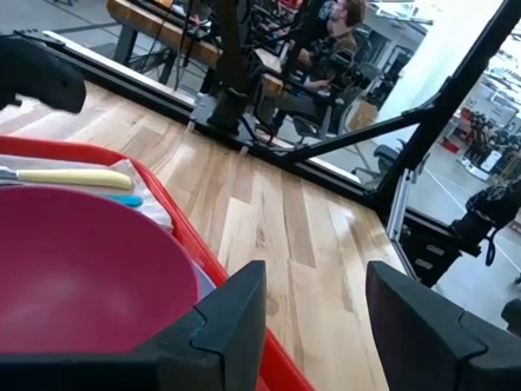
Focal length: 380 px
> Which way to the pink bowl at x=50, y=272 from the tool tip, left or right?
Left.
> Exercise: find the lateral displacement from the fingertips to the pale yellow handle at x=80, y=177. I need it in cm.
21.9 cm left.
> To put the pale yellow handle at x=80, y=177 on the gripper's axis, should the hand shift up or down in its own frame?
Down.
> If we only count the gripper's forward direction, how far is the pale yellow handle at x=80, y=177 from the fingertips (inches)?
10.9 in.
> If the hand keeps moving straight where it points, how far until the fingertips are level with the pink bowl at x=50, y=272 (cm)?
14.1 cm.
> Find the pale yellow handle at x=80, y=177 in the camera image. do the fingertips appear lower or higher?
Lower.
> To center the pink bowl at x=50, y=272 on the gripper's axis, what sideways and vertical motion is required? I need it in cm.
17.8 cm left / 7.4 cm down.
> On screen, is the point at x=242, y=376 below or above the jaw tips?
Below.
